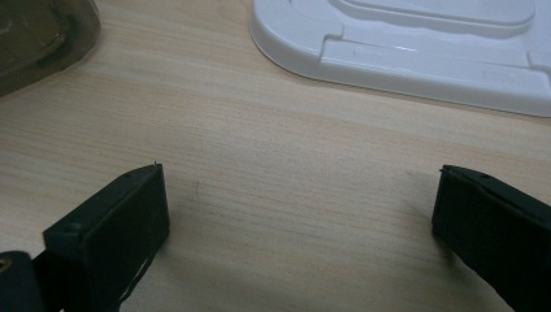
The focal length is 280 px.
Is the spot at pixel <480, 220> further away from the camera than the spot at pixel <242, 233>? Reply YES or NO. -> NO.
I want to know how far the spot at pixel <472, 113> is from the camera. Use inches. Just the number. -> 4.7
What distance separates the spot at pixel <273, 282> from the camera (inches)? Just the number. -> 3.5
What distance separates the spot at pixel <391, 207> from the camera (inches)? Just the number. -> 4.0
